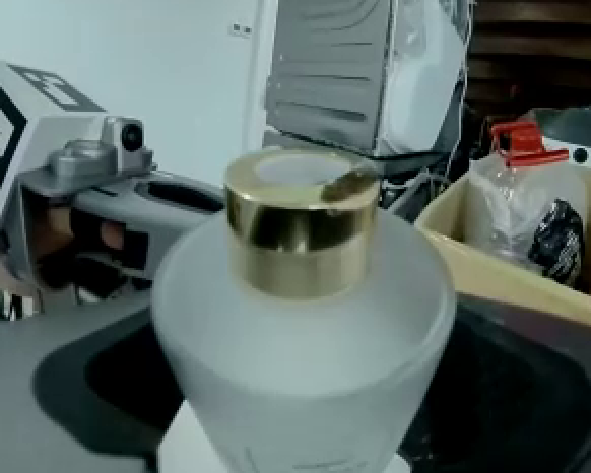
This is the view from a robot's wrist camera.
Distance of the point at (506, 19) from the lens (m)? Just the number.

1.28

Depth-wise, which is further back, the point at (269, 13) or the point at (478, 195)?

point at (269, 13)

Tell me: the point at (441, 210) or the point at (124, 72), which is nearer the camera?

point at (441, 210)

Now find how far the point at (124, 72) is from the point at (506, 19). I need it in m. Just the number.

2.57

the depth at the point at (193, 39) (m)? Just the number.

1.96

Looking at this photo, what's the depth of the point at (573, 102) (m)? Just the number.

1.49

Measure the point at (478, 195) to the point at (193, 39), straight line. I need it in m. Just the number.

2.30

